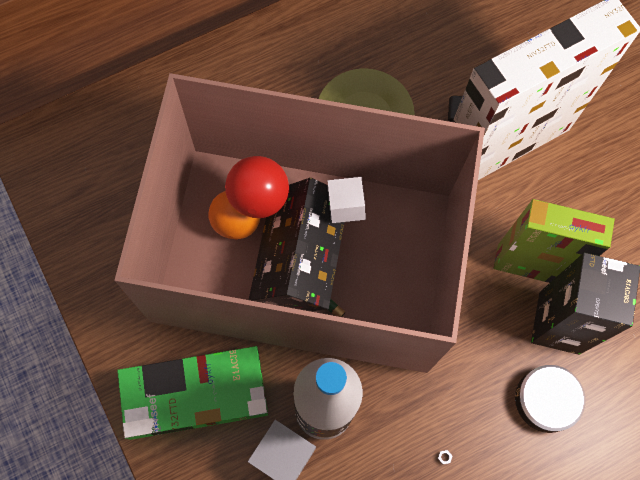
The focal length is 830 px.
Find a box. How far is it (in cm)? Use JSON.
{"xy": [299, 251], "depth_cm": 104.2}
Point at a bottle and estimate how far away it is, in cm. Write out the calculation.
Pixel: (326, 398)
Edge pixels: (294, 399), (361, 399)
Span in the image = 361 - 294 = 67 px
Actual span: about 7.3 cm
Depth = focal length * actual span / span in the image = 830 * 7.3 / 67 = 90.4 cm
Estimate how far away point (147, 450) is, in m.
1.07
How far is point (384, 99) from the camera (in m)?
1.23
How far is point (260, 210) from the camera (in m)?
1.05
